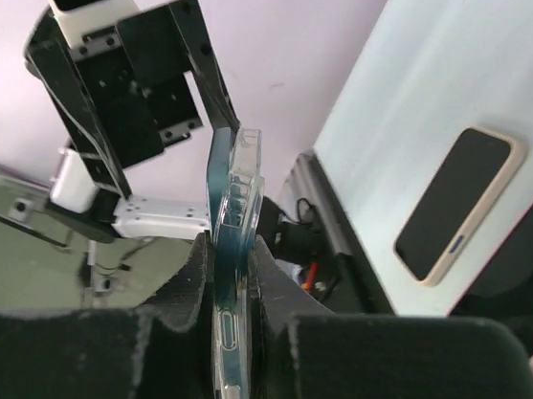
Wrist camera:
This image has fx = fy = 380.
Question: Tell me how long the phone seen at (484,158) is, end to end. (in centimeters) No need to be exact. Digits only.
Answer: 15

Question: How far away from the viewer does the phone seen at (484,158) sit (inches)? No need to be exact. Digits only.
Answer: 13

